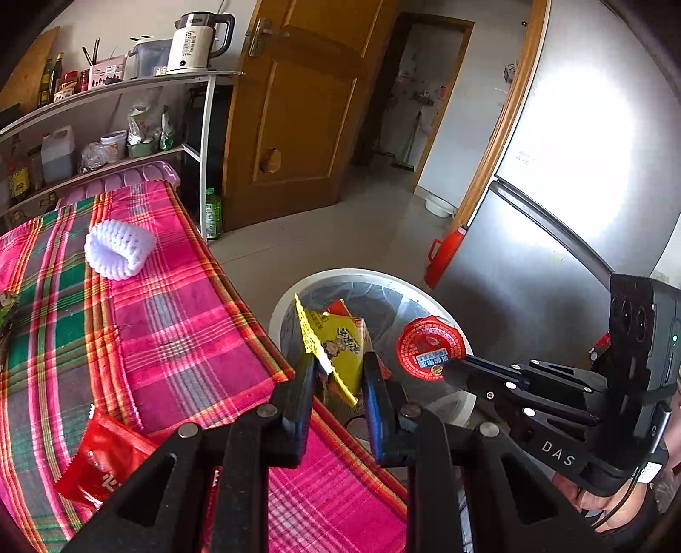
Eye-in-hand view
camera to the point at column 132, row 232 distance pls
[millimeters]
174 mm.
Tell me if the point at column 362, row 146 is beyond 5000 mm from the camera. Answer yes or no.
No.
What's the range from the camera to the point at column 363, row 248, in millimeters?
1336 mm.
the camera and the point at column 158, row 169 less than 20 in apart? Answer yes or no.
No.
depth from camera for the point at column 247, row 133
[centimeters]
87.7 cm.
